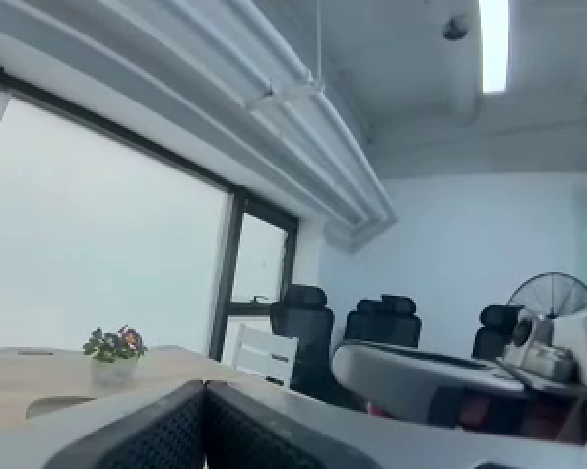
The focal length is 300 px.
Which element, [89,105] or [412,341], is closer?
[89,105]

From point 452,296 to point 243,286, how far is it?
2.183 m

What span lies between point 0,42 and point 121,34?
48.7cm

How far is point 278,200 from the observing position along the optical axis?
2345 millimetres

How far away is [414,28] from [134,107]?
2.413 metres

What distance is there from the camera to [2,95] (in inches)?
30.55

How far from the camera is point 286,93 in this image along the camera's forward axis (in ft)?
4.389

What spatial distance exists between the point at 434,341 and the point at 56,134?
3554mm

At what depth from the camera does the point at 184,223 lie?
5.684 feet

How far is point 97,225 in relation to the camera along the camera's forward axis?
1225 mm

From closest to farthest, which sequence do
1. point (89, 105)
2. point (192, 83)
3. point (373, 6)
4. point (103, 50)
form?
point (103, 50), point (89, 105), point (192, 83), point (373, 6)

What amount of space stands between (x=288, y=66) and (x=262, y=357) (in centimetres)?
142.9

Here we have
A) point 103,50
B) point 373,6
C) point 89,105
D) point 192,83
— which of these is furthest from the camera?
point 373,6

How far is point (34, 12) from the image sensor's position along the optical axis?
641 mm

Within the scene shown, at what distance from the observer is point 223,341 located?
191.7 cm

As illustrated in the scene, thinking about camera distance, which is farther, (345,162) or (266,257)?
(266,257)

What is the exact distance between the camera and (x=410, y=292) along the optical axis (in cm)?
322.8

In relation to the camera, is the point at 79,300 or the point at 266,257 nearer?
the point at 79,300

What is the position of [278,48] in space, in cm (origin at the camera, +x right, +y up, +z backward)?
(-2.2, 73.1, -108.7)

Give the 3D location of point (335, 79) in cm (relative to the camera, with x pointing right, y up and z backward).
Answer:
(48.7, 154.5, -293.0)

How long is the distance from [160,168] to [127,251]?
1.736 feet

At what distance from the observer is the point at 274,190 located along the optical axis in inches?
83.15

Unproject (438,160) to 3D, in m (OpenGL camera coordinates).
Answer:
(1.667, 0.819, -3.416)
